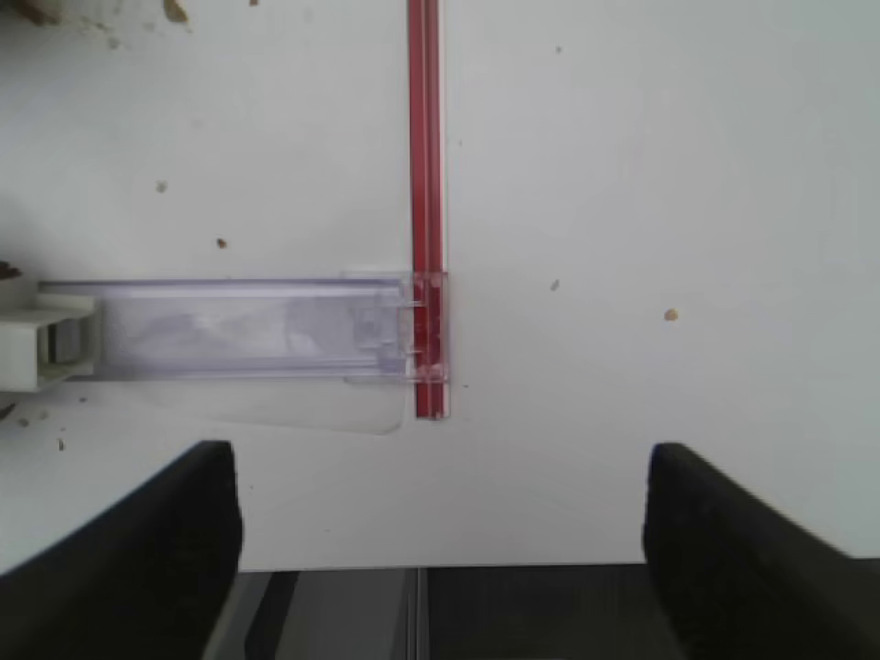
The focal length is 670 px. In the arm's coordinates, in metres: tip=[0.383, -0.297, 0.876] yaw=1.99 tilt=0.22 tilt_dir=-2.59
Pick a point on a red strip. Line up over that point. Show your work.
Red strip: pixel (426, 172)
Going straight down, the gripper lands at: (450, 351)
Offset right in the image ≈ -0.009 m
Offset up in the image ≈ 0.061 m
Image right, in the arm's axes = (cos(yaw), sin(yaw)) = (cos(1.99), sin(1.99)) = (-0.407, 0.913)
Image up, in the arm's axes = (-sin(yaw), cos(yaw)) = (-0.913, -0.407)
Move = offset right × image right + offset up × image up = -0.009 × (-0.407, 0.913) + 0.061 × (-0.913, -0.407) = (-0.052, -0.033) m
Goal = tip + move = (0.383, -0.297) + (-0.052, -0.033) = (0.331, -0.330) m
Distance to move = √((-0.052)² + (-0.033)²) = 0.062 m
Lined up before the move (within 0.02 m)? 0.062 ≥ 0.02, so no
